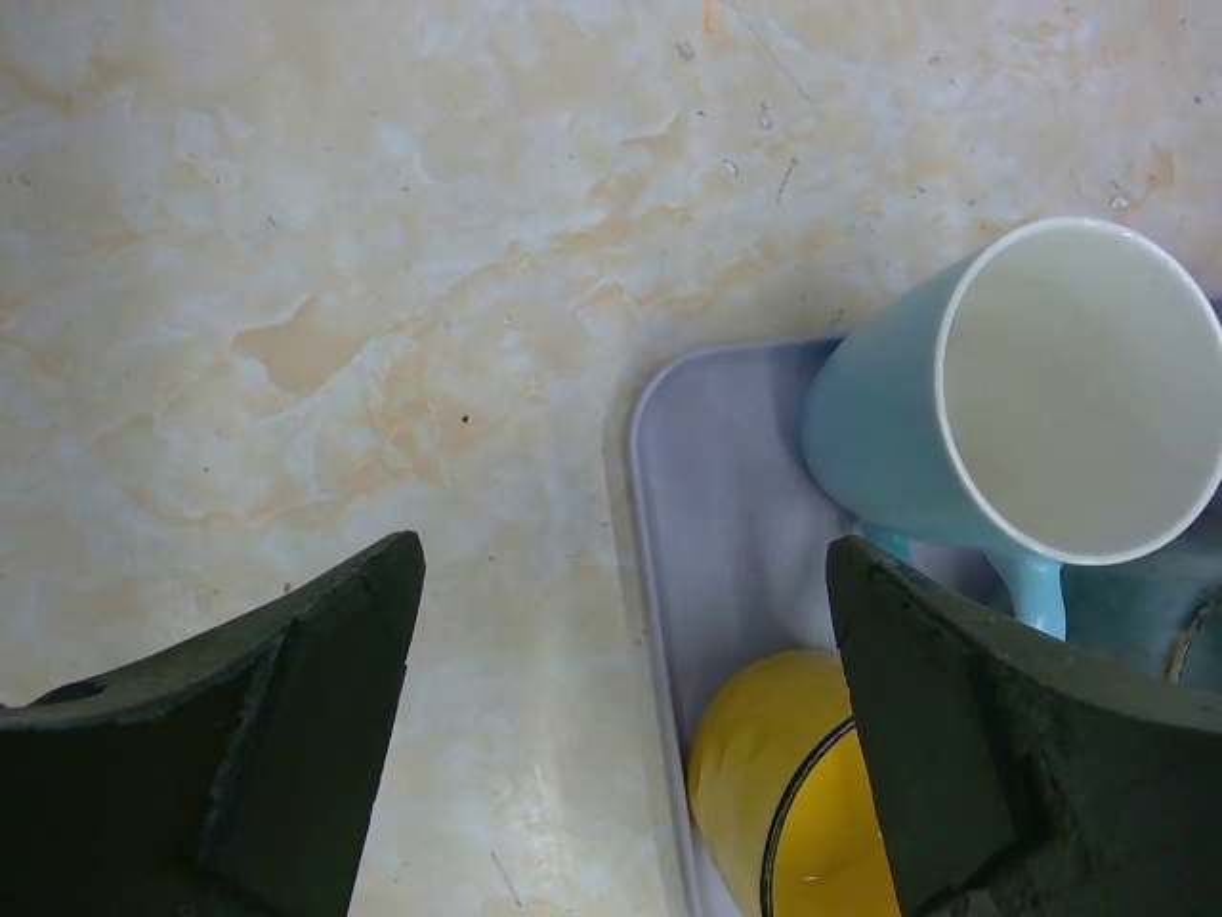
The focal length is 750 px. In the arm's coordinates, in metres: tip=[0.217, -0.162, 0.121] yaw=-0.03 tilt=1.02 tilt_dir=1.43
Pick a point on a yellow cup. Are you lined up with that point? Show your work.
Yellow cup: at (783, 786)
Spot straight below the gripper: (574, 561)
Offset right in the image ~ 0.042 m
Offset up in the image ~ -0.053 m
Image right, in the arm's axes = (cos(yaw), sin(yaw)) = (cos(-0.03), sin(-0.03)) = (1.000, -0.030)
Image up, in the arm's axes = (-sin(yaw), cos(yaw)) = (0.030, 1.000)
Move = offset right * image right + offset up * image up = 0.042 * (1.000, -0.030) + (-0.053) * (0.030, 1.000) = (0.040, -0.054) m
New position = tip + move = (0.217, -0.162) + (0.040, -0.054) = (0.257, -0.216) m
Distance to move = sqrt(0.040**2 + (-0.054)**2) = 0.067 m
Lined up (within 0.02 m)? 0.067 >= 0.02, so no
